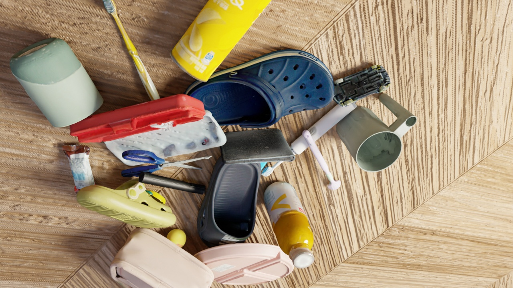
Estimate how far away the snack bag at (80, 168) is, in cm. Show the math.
Edges: (63, 144), (77, 192)
Real size ≈ 8.6 cm
Size in pixels = sqrt((77 - 63)^2 + (192 - 144)^2) = 50 px
Focal length ≈ 370 px
Distance = focal length * real size / size in pixels = 370 * 8.6 / 50 = 63.6 cm
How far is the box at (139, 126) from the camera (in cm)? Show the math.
Edges: (79, 141), (210, 112)
Real size ≈ 21.2 cm
Size in pixels = sqrt((210 - 79)^2 + (141 - 112)^2) = 134 px
Distance = focal length * real size / size in pixels = 370 * 21.2 / 134 = 58.5 cm
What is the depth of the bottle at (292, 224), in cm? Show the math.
Edges: (276, 181), (305, 267)
Real size ≈ 17.0 cm
Size in pixels = sqrt((305 - 276)^2 + (267 - 181)^2) = 91 px
Distance = focal length * real size / size in pixels = 370 * 17.0 / 91 = 69.1 cm
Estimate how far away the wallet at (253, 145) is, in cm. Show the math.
Edges: (220, 147), (288, 144)
Real size ≈ 11.8 cm
Size in pixels = sqrt((288 - 220)^2 + (147 - 144)^2) = 68 px
Distance = focal length * real size / size in pixels = 370 * 11.8 / 68 = 64.2 cm
